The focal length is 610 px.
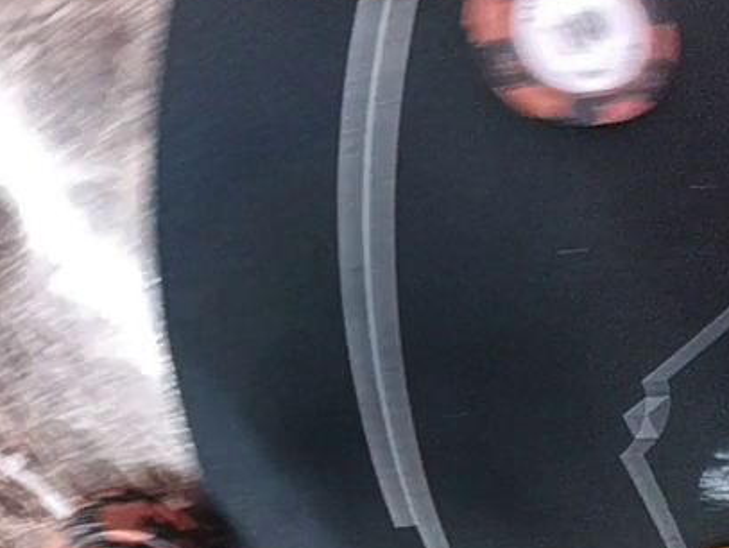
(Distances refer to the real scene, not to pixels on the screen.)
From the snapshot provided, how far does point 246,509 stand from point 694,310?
12.0cm

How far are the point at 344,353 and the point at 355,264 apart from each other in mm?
20

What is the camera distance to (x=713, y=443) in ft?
0.469

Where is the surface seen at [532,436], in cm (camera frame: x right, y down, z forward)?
(4.1, 3.8, 14.0)

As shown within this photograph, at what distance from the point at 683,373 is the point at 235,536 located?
0.393 feet

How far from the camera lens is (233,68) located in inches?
4.90

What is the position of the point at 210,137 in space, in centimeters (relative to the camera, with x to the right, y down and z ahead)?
(-3.2, -3.0, 12.7)

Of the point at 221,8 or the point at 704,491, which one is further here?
the point at 704,491

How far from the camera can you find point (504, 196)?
131 mm

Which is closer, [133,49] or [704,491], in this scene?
[133,49]

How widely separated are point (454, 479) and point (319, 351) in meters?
0.045

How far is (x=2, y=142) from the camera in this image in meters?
0.125

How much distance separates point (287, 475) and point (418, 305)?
51mm

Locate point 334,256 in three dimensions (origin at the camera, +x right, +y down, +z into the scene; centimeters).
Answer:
(-0.7, -0.4, 13.2)

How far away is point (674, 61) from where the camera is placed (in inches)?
5.02

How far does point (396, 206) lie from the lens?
130mm

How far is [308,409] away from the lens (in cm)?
13.7

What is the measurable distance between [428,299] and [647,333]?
55 mm

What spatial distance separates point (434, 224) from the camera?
13.1cm

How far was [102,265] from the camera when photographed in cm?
13.1
